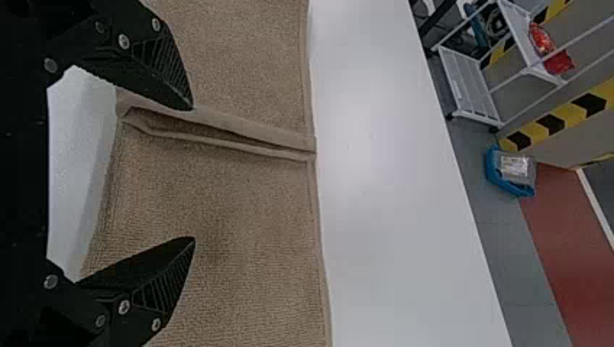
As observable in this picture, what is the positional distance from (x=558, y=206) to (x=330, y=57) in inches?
91.94

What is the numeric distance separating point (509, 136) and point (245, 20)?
2098 millimetres

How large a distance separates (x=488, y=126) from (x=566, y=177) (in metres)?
0.794

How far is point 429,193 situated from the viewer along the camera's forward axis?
1.164 feet

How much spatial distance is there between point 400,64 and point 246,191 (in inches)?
12.18

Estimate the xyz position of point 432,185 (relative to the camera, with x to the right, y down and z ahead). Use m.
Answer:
(0.139, 0.016, 0.362)

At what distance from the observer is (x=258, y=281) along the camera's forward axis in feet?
0.719

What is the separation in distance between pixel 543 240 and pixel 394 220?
1991 mm

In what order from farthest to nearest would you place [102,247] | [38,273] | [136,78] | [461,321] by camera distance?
1. [461,321]
2. [102,247]
3. [136,78]
4. [38,273]

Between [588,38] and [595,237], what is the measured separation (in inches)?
51.70

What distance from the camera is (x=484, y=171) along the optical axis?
184.0cm

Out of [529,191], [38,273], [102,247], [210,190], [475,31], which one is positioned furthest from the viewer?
[475,31]

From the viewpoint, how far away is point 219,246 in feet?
0.717

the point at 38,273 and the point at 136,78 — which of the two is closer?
the point at 38,273

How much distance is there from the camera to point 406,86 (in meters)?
0.424

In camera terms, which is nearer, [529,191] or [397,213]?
[397,213]

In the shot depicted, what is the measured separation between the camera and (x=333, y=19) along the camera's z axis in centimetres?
41.8

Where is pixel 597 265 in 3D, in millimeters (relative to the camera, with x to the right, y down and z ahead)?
(1783, 583, 1949)

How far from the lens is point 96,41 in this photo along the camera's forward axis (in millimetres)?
116

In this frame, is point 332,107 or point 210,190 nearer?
point 210,190

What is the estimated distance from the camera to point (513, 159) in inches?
70.35

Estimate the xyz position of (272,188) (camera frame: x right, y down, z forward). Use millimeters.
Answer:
(-32, 14, 258)

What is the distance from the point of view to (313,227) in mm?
259
